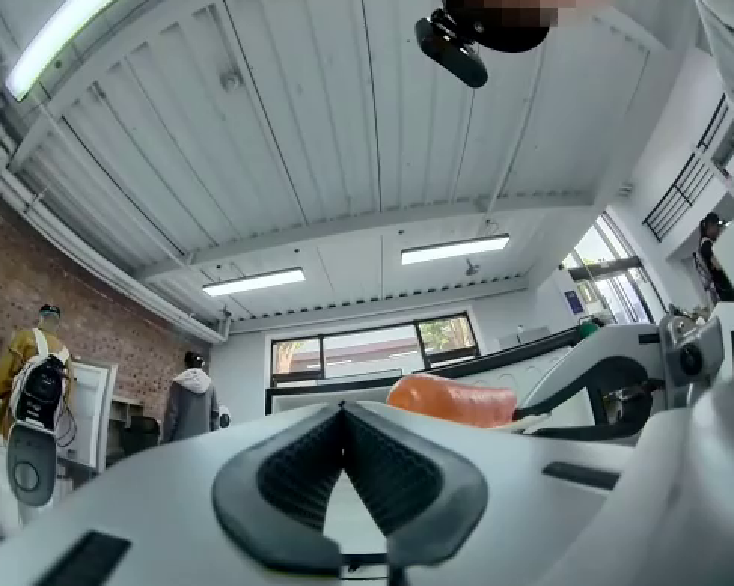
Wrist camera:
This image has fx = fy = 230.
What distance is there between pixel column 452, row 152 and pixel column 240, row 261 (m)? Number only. 2.38
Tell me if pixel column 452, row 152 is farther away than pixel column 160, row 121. Yes
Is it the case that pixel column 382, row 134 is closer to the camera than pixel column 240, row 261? Yes
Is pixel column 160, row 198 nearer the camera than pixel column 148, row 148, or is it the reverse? pixel column 148, row 148
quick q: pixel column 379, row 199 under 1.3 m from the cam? No
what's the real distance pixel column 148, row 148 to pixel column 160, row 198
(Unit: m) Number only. 0.48
